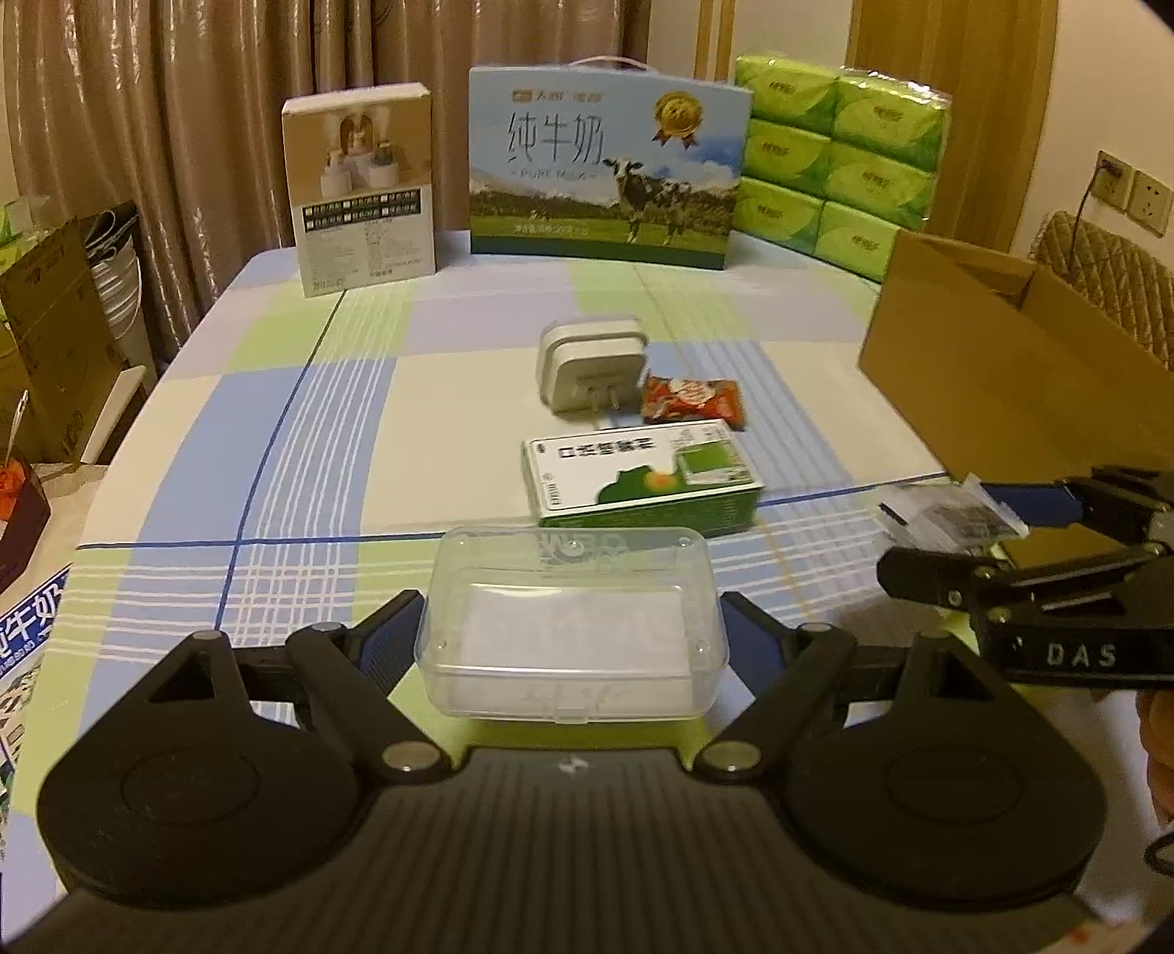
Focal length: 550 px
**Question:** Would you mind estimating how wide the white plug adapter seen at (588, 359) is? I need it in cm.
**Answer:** I'd estimate 6.4cm.

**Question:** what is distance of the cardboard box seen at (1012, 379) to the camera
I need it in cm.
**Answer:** Close to 25.2cm.

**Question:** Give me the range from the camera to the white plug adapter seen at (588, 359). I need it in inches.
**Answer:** It's roughly 12.0in from the lens.

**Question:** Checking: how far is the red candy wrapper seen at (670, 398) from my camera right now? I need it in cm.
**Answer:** About 34.2cm from the camera.

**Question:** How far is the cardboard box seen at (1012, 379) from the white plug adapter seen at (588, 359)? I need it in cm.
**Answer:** That's roughly 26.4cm.

